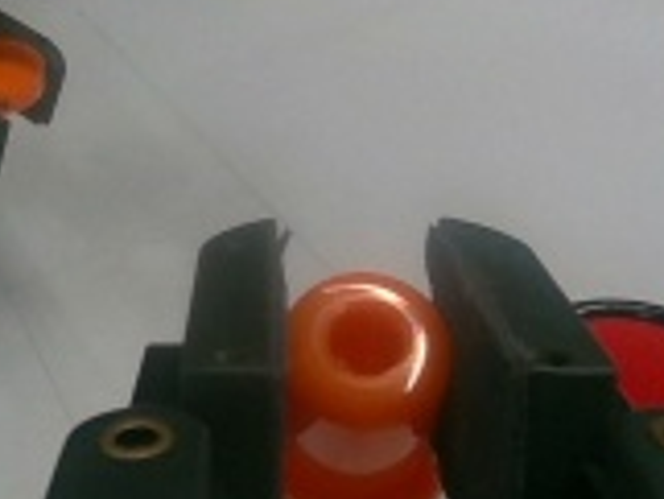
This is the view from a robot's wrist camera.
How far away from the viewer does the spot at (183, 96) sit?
The camera is 379 mm from the spot at (183, 96).
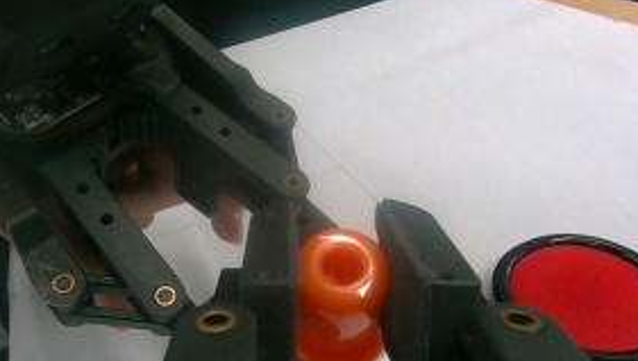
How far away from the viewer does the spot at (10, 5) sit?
The camera is 89 mm from the spot at (10, 5).
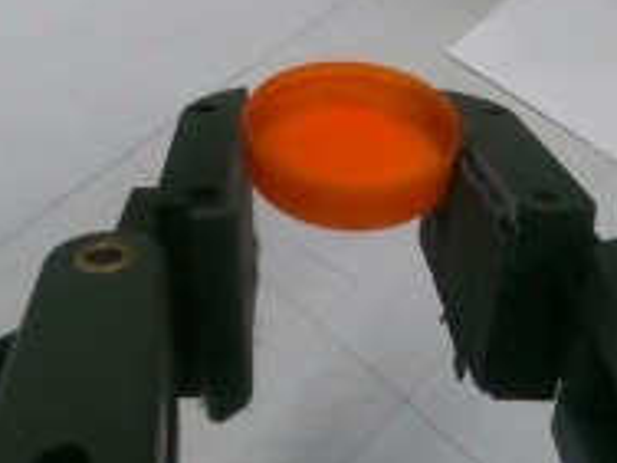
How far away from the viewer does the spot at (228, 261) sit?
The camera is 77 mm from the spot at (228, 261).
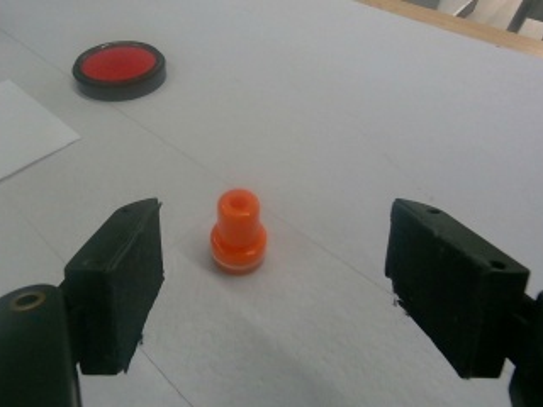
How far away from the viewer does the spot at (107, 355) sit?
The camera is 69 mm from the spot at (107, 355).
